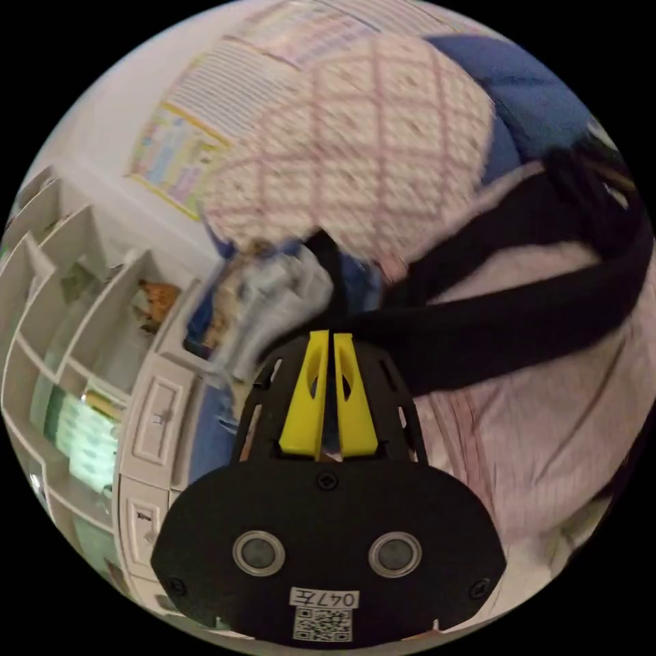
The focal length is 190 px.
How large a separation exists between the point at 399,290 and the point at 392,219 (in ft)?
0.71

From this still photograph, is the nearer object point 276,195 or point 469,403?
point 469,403

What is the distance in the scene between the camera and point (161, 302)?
2.579 ft

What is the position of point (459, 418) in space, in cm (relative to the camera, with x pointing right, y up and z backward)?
(22.3, -14.6, -27.3)

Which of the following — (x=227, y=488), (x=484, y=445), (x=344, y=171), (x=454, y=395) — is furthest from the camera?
(x=344, y=171)

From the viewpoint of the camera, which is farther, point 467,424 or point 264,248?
point 264,248

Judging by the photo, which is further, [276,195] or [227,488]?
[276,195]

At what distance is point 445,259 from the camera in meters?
0.37

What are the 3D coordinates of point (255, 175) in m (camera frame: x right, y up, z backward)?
(-0.228, 0.477, -0.436)

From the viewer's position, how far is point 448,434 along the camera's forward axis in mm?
275

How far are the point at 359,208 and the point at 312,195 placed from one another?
13.8 centimetres

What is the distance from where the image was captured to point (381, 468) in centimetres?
5.0

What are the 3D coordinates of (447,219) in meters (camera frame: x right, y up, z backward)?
(0.313, 0.310, -0.408)

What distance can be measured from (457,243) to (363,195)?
26.6 cm

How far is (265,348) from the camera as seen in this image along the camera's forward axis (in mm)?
290

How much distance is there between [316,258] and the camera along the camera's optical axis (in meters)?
0.41

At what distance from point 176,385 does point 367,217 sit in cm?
92.8

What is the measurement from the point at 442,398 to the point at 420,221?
17.76 inches

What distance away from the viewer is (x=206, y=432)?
0.43 m

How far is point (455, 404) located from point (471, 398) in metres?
0.03

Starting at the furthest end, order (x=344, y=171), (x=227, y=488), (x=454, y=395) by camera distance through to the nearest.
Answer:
(x=344, y=171)
(x=454, y=395)
(x=227, y=488)

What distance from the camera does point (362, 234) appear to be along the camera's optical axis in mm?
493

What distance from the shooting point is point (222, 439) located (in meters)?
0.42
